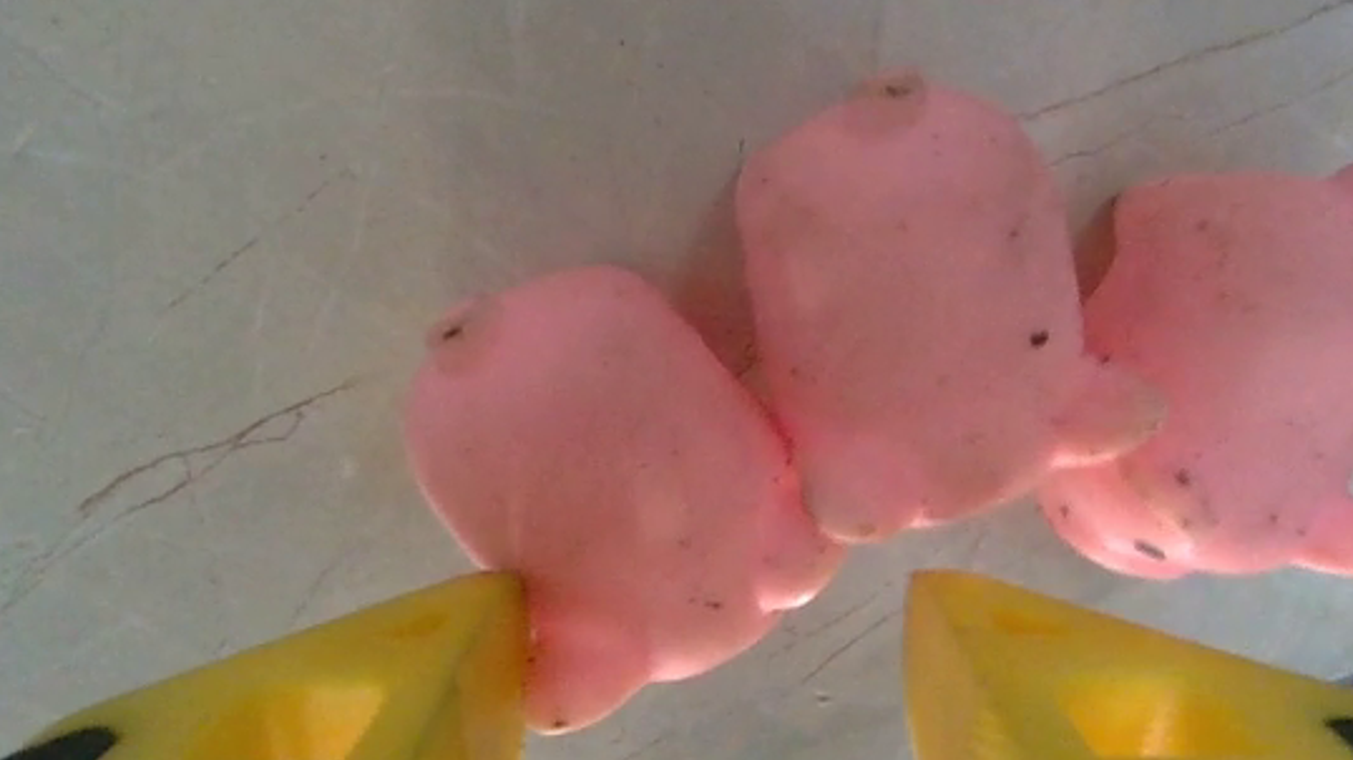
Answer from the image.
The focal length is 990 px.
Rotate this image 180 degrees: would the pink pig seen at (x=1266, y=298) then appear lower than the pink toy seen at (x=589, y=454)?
Yes.

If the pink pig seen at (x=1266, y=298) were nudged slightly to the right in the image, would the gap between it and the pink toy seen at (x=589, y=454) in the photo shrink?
No.

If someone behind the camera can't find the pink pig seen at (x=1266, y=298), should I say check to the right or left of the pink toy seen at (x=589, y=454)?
Right.

